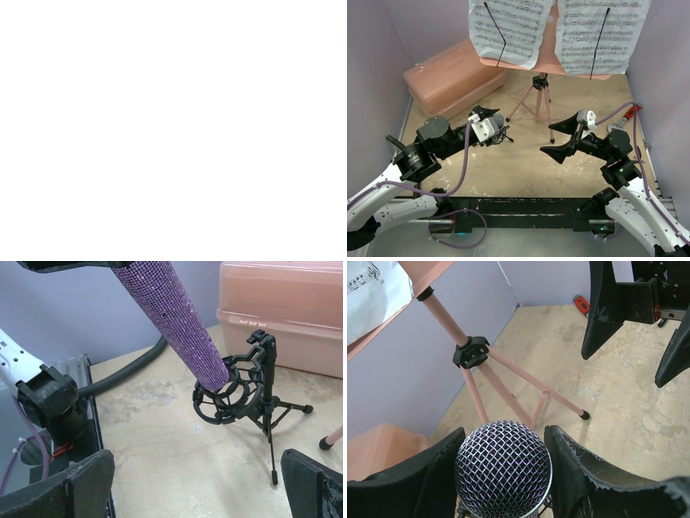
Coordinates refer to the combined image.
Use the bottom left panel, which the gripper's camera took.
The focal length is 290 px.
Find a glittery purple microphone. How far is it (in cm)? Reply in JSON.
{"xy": [173, 314], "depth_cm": 23.2}
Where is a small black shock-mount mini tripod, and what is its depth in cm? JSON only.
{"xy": [246, 390], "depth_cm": 33.9}
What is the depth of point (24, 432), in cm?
59.9
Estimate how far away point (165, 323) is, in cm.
23.6
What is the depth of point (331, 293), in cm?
47.5
